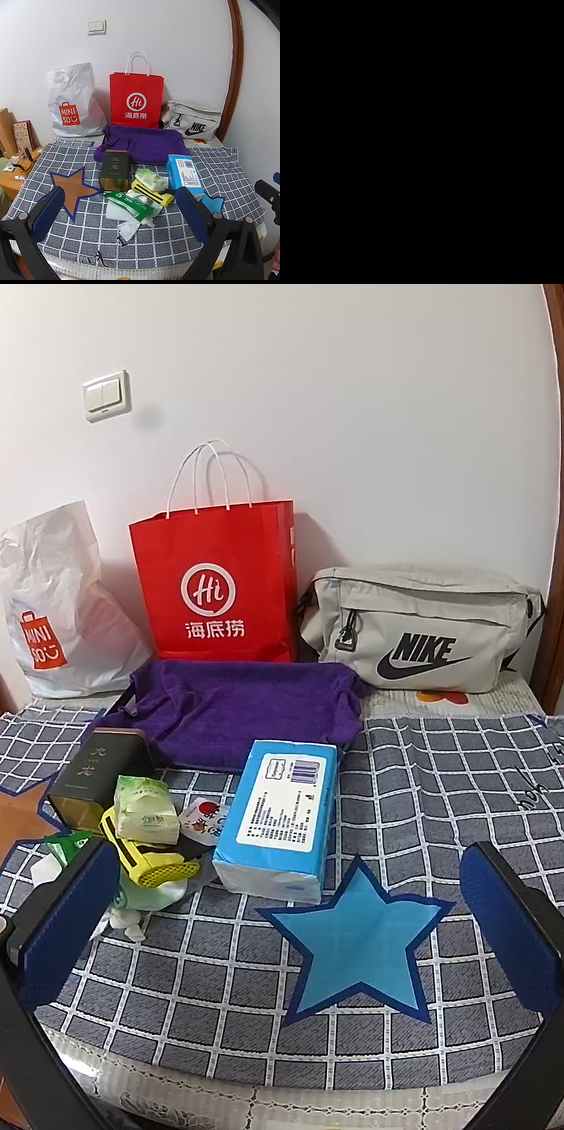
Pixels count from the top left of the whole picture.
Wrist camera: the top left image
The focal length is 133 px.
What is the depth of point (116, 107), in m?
0.566
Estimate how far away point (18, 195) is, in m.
0.316
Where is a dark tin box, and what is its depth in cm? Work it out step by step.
Pixel: (114, 170)
Edges: (100, 170), (129, 171)
Size in the image = √((129 − 100)² + (171 − 170)²) = 29 px
Physical size ≈ 7.9 cm
Distance from the camera = focal length × physical size ÷ size in the image = 133 × 7.9 ÷ 29 = 36.2 cm
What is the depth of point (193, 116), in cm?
55.5
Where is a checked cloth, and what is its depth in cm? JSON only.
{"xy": [166, 239], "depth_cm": 25.7}
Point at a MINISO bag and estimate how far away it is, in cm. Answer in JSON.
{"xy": [73, 103], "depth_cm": 46.0}
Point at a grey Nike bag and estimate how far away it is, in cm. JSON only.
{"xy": [192, 124], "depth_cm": 56.4}
